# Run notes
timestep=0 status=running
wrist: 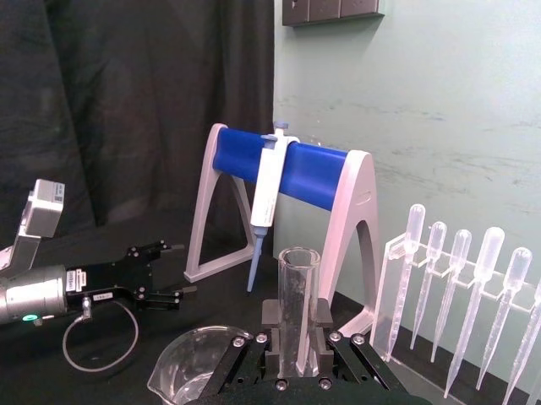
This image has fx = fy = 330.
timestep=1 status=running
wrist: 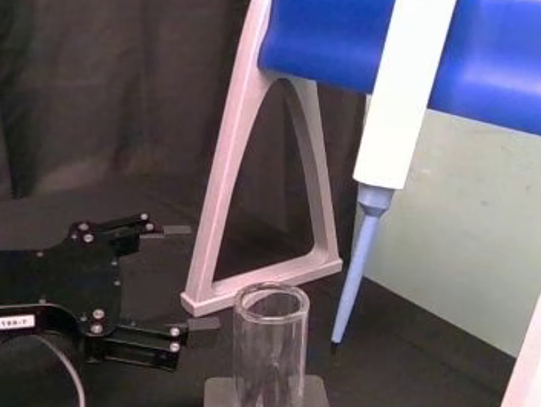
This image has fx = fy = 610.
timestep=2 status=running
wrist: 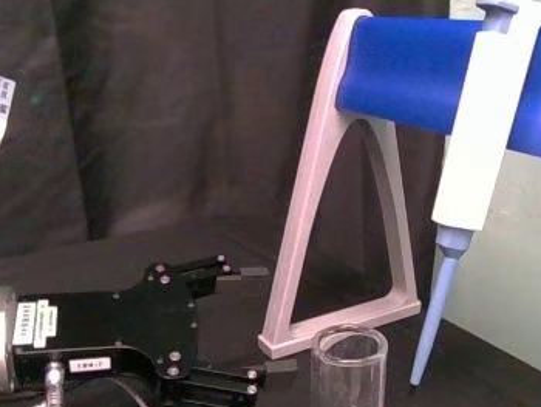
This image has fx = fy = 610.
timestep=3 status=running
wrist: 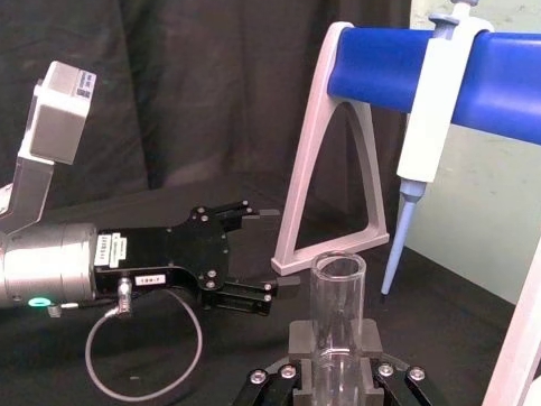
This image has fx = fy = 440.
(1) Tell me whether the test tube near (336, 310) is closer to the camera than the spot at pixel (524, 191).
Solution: yep
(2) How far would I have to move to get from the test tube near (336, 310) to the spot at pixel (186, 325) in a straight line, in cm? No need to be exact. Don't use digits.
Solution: thirty-three centimetres
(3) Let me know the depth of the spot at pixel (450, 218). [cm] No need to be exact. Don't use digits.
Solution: eighty-seven centimetres
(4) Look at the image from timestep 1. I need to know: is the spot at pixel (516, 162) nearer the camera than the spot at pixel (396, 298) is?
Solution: nope
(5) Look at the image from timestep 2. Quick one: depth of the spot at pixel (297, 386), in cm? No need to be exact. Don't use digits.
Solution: forty-eight centimetres
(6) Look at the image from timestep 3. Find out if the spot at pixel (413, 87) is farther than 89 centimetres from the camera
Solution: nope
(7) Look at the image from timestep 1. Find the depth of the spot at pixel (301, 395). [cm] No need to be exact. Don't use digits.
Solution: fourteen centimetres
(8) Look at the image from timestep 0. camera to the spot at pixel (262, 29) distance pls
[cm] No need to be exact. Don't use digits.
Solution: eighty-four centimetres
